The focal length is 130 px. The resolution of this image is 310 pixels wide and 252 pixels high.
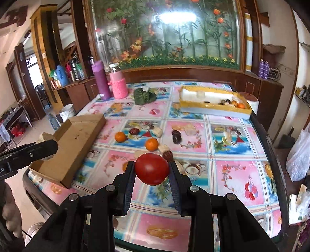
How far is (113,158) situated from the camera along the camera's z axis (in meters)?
0.324

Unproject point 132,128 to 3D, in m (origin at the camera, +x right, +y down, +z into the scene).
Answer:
(-0.075, 0.007, 0.421)

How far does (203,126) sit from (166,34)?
4.222 ft

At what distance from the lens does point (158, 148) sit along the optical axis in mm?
334

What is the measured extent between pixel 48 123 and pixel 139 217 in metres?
3.371

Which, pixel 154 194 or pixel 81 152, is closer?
pixel 154 194

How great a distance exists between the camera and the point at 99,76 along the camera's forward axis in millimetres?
583

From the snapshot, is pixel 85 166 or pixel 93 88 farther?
pixel 93 88

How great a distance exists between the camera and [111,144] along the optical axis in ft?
1.218

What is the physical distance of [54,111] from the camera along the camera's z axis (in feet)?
6.522

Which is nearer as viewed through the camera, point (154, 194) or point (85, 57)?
point (154, 194)

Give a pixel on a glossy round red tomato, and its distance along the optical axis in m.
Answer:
(151,169), 0.101 m

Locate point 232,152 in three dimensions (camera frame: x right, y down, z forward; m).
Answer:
(0.212, 0.069, 0.291)

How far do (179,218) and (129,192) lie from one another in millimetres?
173

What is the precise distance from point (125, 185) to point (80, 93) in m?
1.870

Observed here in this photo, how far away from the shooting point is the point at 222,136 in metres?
0.344

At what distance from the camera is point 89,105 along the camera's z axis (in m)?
0.628

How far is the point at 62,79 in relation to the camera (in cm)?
145.4

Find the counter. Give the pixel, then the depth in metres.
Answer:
[229, 174], 0.242 metres
